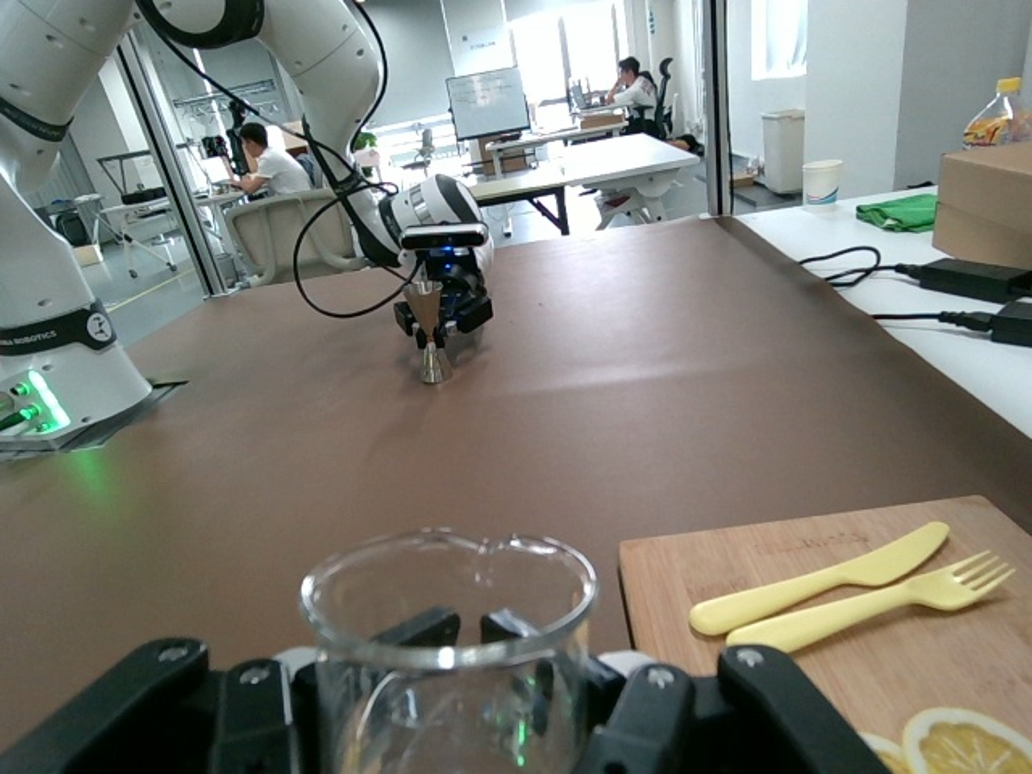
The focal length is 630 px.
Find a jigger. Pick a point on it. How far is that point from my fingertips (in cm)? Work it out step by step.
Where the fingertips would meet: pixel (479, 616), depth ≈ 16.4 cm
Jigger: pixel (421, 294), depth ≈ 73.9 cm
Forward = object depth − fingertip depth = 73.9 − 16.4 = 57.5 cm
Right of the fingertips ≈ -10.6 cm
Down from the fingertips ≈ -17.3 cm
Straight-line distance = √(forward² + right² + down²) = √(57.5² + (-10.6)² + (-17.3)²) = 61.0 cm
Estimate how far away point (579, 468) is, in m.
0.538
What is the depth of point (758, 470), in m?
0.492
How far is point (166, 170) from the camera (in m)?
1.327
